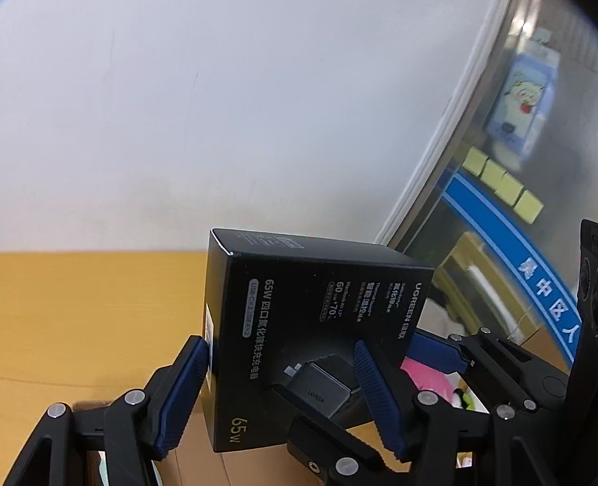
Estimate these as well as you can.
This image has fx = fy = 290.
Prompt: How much farther into the scene does the point at (438, 374) lie than the point at (80, 425) in inches?
Response: 20.6

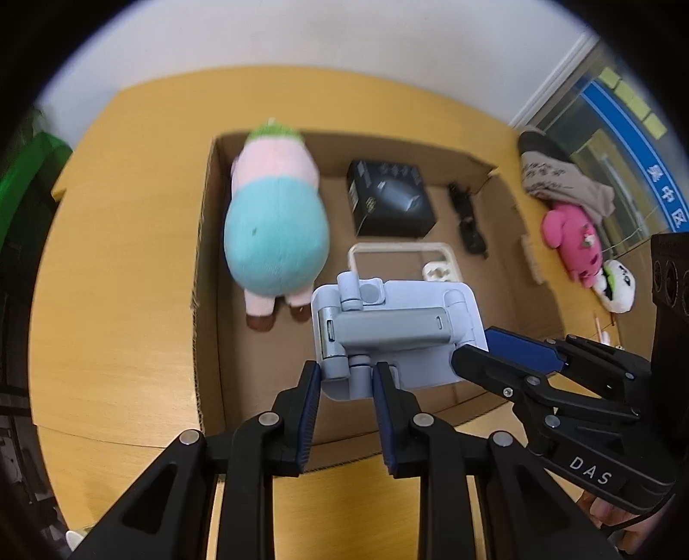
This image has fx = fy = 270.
Prompt: How much farther into the scene does the point at (395, 132) lie than the point at (385, 522) in inches?
Response: 8.5

